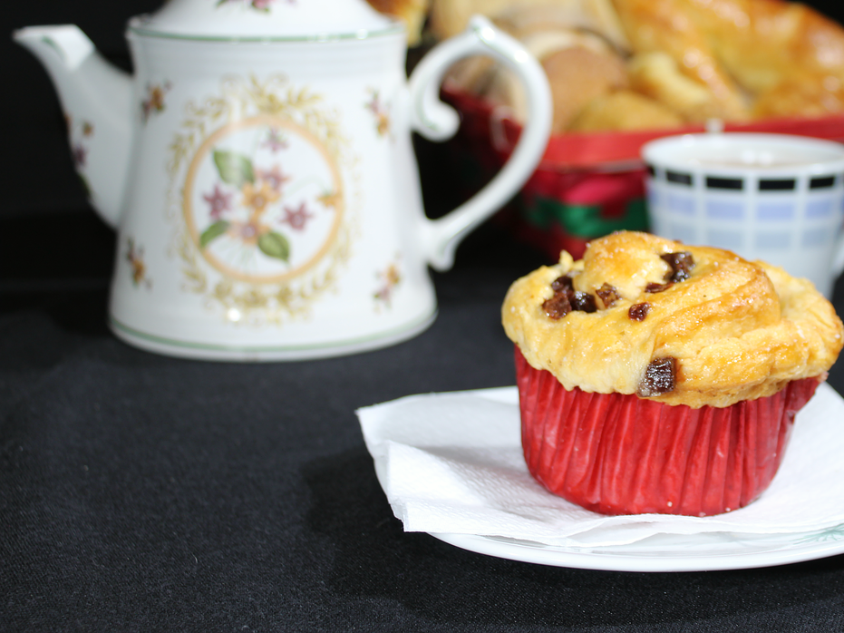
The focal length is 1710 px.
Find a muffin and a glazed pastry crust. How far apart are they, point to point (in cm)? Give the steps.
Muffin: pixel (663, 374), depth ≈ 40.8 cm
Glazed pastry crust: pixel (679, 323), depth ≈ 41.6 cm
Offset across the image ≈ 1.3 cm
Depth offset = 41.6 - 40.8 = 0.8 cm
Distance = √(offset across the image² + depth offset²) = √(1.3² + 0.8²) = 1.5 cm
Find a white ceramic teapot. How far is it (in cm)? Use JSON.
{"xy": [274, 158], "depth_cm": 52.1}
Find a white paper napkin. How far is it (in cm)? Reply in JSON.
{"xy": [506, 500], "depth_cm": 41.9}
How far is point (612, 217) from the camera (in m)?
0.62
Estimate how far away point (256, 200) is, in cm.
52.1
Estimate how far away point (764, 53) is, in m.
0.70
